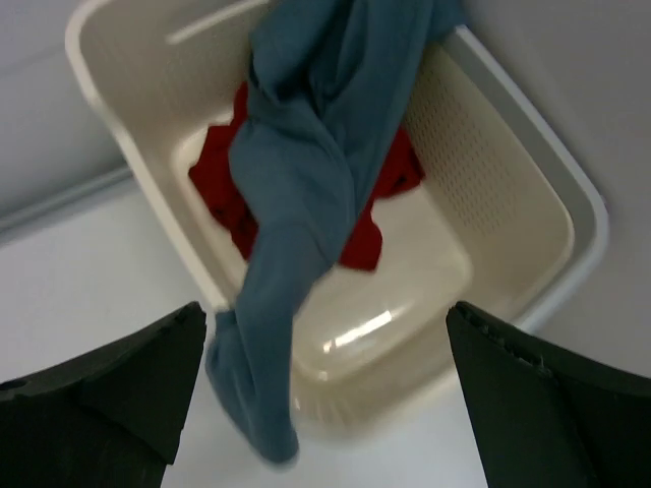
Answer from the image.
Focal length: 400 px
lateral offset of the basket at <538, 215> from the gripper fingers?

18.2 cm right

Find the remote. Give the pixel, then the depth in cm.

No remote in view, so I can't say.

